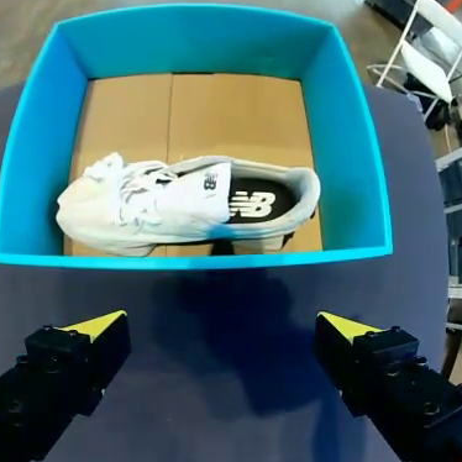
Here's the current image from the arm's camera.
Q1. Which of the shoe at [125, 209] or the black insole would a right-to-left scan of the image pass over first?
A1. the black insole

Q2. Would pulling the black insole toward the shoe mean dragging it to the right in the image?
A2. no

